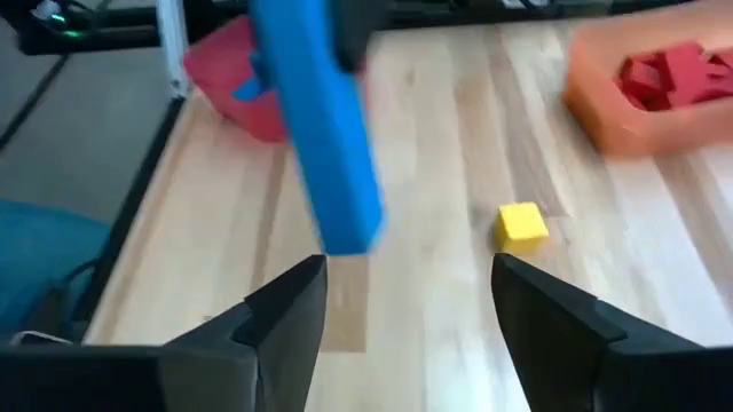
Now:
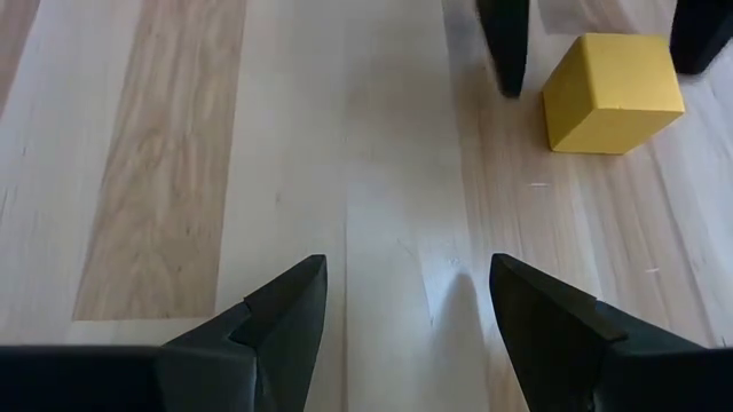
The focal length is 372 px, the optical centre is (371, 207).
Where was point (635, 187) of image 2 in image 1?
hidden
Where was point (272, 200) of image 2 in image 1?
[388, 299]
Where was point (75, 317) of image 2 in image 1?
hidden
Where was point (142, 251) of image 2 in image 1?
[332, 321]
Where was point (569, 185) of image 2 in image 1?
hidden
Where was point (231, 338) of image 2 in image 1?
on the gripper
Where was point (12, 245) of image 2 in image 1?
hidden
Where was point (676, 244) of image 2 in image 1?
hidden
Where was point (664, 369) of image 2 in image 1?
on the gripper
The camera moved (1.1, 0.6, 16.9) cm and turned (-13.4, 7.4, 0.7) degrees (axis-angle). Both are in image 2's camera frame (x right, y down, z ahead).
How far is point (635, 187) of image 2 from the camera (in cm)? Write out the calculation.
Same point in image 1: hidden, so can't triangulate
Depth: about 13.9 cm
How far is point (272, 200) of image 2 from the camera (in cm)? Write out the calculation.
Same point in image 1: (388, 299)
Lens distortion: small
With the camera's turn undone = (388, 299) rotated by (13.4, -7.4, -0.7) degrees = (340, 210)
Shift in x = 340 - 272 = 68 px
Pixels from centre = 340 - 371 = -31 px
Depth = (focal length * move right - pixels from centre * move ahead) / shift = (372 * 1.1 - (-31) * 16.9) / 68 = (409.2 - (-523.9)) / 68 = 933.1 / 68 = 13.7 cm
